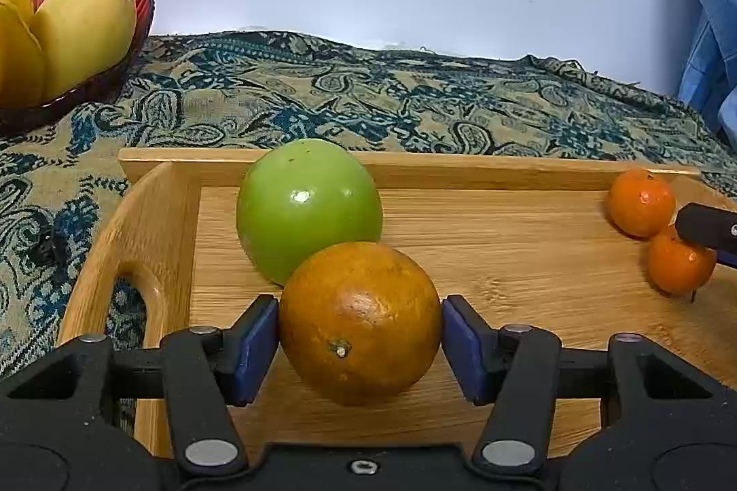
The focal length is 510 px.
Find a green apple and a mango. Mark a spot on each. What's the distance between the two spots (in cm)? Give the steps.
Green apple: pixel (308, 218), depth ~ 18.2 cm
Mango: pixel (84, 34), depth ~ 30.2 cm
Gap across the image ~ 20.7 cm
Depth gap = 30.2 - 18.2 = 12.0 cm
Total distance = sqrt(gap across the image**2 + depth gap**2) = sqrt(20.7**2 + 12.0**2) = 23.9 cm
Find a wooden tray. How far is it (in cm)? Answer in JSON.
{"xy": [536, 259], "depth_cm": 24.4}
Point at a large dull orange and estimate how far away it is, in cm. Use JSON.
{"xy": [359, 323], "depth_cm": 12.4}
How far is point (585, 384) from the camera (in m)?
0.091
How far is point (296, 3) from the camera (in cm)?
57.4
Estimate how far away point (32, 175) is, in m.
0.253
